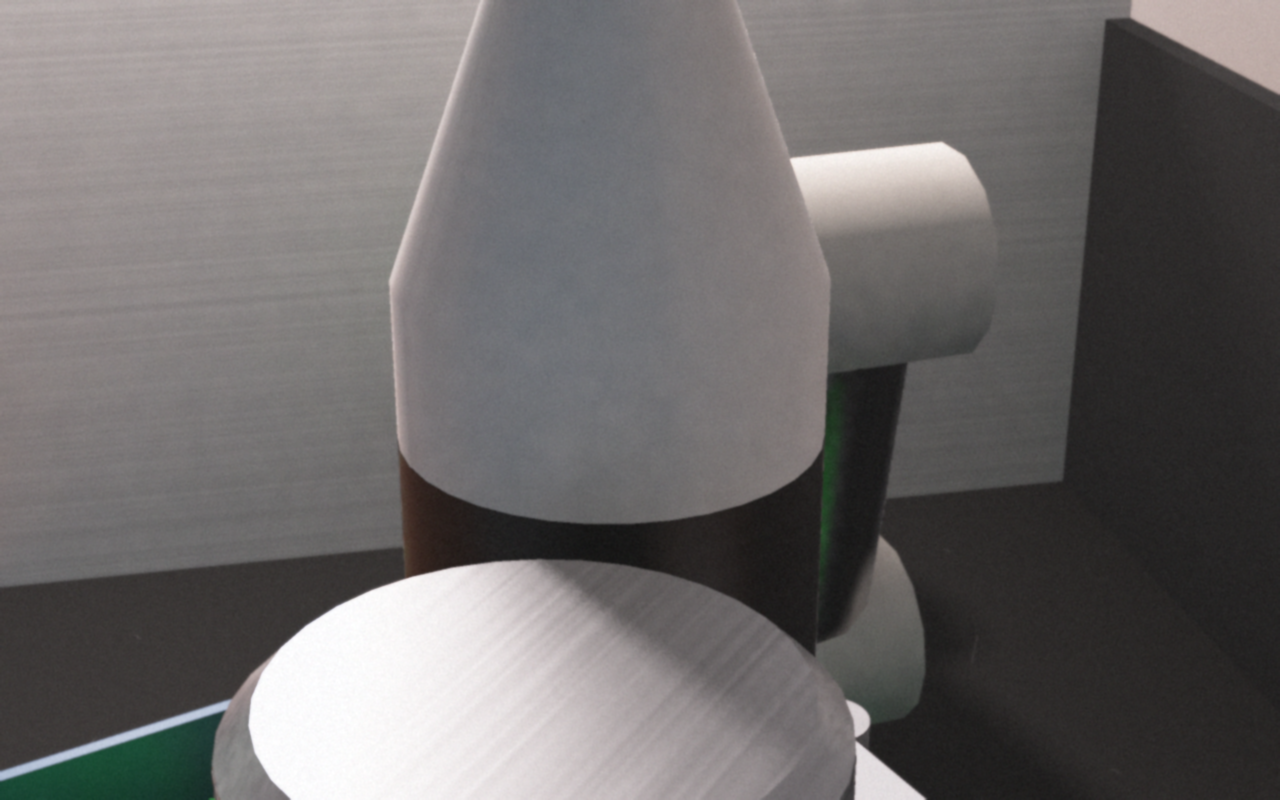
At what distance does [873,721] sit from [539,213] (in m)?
0.836

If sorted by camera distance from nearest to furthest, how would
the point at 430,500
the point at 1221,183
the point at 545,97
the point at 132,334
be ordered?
the point at 545,97
the point at 430,500
the point at 1221,183
the point at 132,334

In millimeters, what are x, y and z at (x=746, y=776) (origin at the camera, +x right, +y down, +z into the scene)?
(10, 36, 193)

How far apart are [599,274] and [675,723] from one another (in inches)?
2.62

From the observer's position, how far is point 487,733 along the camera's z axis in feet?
0.657

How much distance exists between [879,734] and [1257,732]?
0.244 meters

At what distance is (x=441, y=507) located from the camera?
0.877 feet

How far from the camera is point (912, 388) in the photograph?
5.171ft

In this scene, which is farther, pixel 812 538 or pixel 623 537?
pixel 812 538

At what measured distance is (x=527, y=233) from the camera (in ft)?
0.817

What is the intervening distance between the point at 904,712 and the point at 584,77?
84.3 cm

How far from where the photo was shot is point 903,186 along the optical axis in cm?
89.4

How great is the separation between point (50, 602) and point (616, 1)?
51.14 inches

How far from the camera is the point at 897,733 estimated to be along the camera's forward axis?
1299mm

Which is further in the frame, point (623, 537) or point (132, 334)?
point (132, 334)

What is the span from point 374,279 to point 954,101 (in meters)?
0.445

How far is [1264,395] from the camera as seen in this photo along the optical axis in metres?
1.305

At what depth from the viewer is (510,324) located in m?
0.250

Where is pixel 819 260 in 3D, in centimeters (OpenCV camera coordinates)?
(2.4, -1.9, 26.9)

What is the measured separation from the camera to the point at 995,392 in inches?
62.74

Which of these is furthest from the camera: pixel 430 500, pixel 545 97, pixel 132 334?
pixel 132 334

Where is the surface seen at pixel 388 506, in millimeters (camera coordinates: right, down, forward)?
(-190, 80, 1520)
